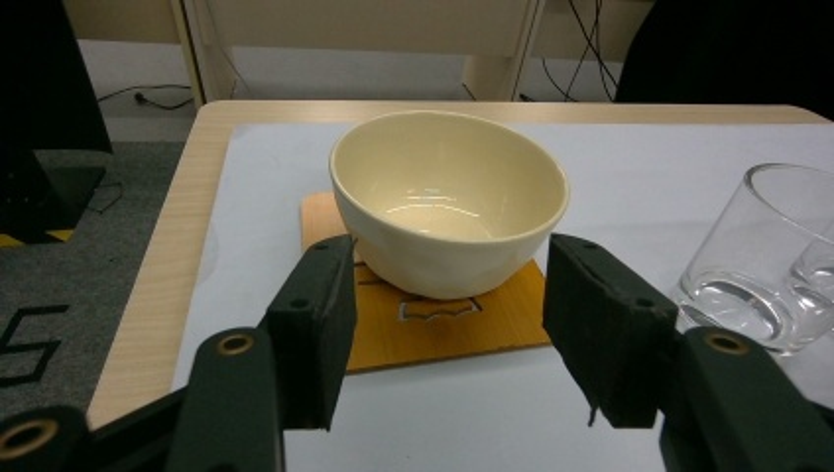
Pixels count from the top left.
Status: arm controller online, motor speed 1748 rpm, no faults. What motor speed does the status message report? The reported motor speed is 1748 rpm.
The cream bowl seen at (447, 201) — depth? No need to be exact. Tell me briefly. Depth: 28 cm.
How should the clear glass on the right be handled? Hold it gently but securely, since glass can crack or slip.
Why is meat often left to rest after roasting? Resting lets the juices redistribute so the meat stays moist when it is cut.
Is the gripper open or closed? It is open.
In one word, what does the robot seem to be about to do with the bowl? Grasping
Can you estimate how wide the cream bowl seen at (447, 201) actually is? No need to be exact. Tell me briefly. Roughly 11 cm.
